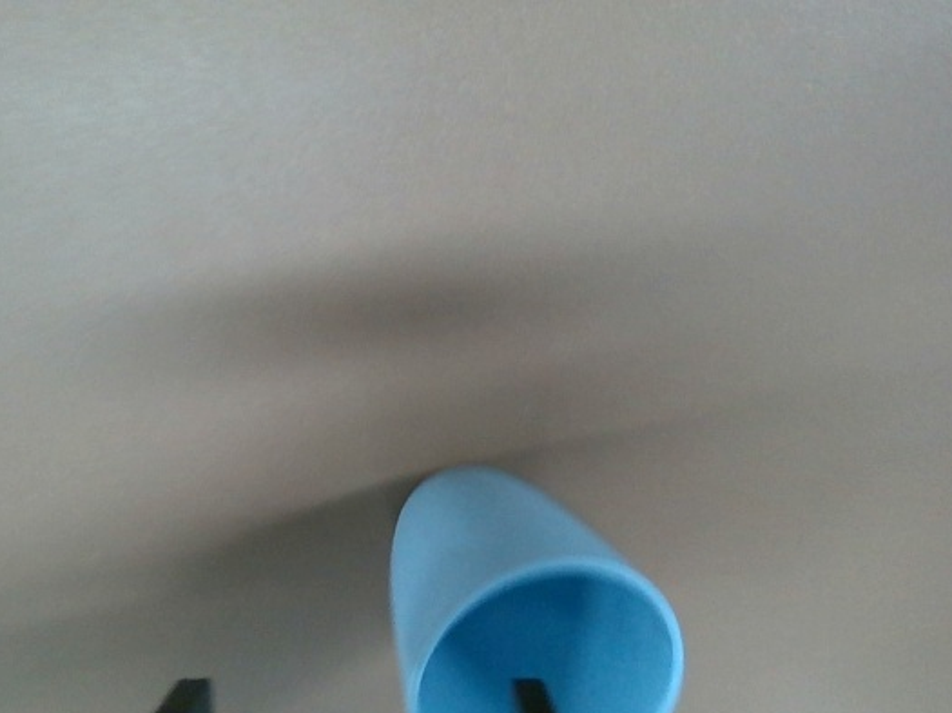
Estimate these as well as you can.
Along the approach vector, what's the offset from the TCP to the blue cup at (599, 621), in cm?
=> The blue cup at (599, 621) is 7.7 centimeters ahead.
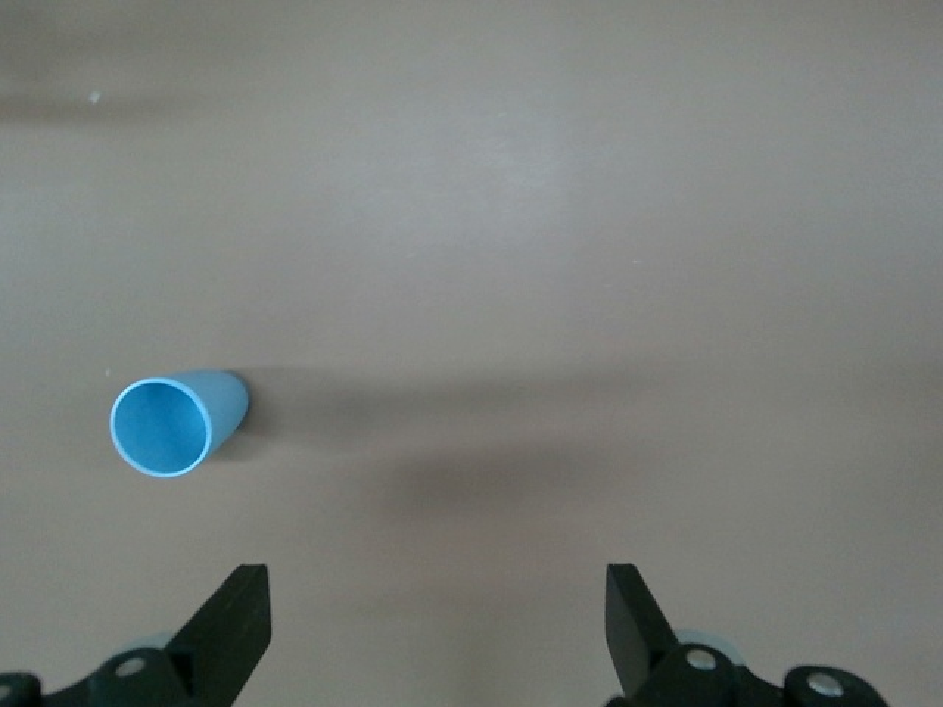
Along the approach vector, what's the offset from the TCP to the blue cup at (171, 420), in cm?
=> The blue cup at (171, 420) is 34.8 centimeters ahead.
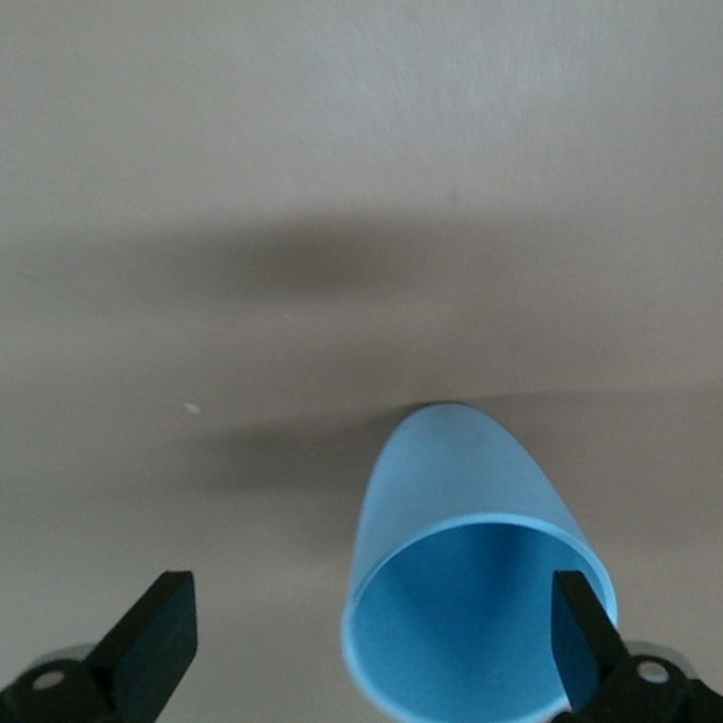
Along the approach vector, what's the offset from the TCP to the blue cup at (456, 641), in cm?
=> The blue cup at (456, 641) is 4.5 centimeters ahead.
